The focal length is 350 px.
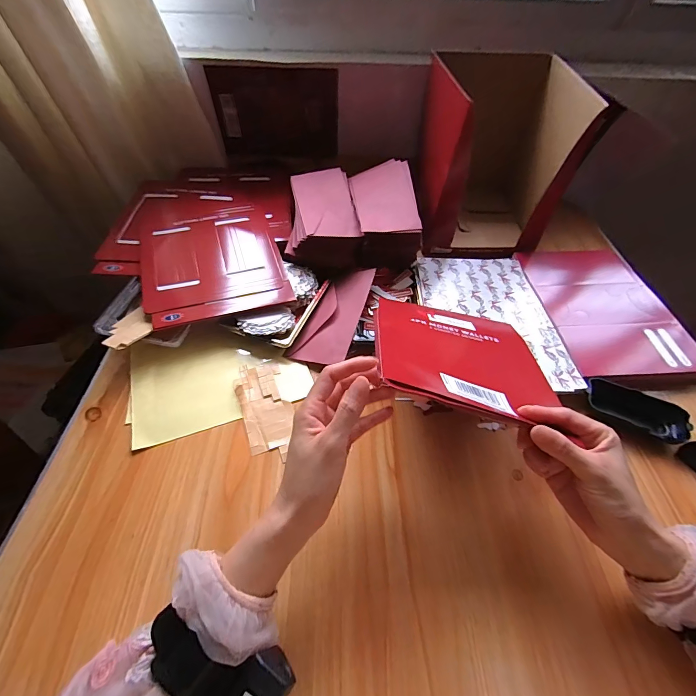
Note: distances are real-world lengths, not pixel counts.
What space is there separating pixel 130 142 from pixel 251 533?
751 millimetres

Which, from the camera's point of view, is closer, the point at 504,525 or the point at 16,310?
the point at 504,525

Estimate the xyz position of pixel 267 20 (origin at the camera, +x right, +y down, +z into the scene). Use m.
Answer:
(-0.141, -0.579, 0.625)

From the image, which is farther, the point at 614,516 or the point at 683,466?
the point at 683,466

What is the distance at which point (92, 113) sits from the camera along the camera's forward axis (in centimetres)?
62.2

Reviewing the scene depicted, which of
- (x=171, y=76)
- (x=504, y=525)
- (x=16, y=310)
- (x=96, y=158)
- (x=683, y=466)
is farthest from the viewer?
(x=16, y=310)

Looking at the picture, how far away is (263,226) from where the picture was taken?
0.614 metres

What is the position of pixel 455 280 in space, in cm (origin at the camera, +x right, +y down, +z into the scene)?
(17.4, -10.9, 57.2)

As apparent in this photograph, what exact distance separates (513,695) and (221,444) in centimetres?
35.4

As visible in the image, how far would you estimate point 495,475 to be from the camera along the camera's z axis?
0.400 m

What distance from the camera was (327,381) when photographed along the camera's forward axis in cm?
31.2

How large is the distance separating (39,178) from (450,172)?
75.9cm

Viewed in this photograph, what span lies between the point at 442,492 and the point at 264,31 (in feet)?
2.673

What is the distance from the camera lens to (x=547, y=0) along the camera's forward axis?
651 millimetres

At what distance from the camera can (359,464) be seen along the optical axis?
1.327 ft

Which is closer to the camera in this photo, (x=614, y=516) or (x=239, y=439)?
(x=614, y=516)

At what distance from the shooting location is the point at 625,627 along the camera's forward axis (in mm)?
317

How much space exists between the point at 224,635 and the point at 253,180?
728 millimetres

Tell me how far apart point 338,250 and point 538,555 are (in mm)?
473

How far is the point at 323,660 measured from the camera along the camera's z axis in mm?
298

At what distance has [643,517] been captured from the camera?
28.7 centimetres

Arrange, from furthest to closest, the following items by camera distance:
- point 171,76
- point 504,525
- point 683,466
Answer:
point 171,76, point 683,466, point 504,525

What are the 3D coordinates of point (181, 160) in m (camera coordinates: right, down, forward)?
(-0.340, -0.382, 0.723)
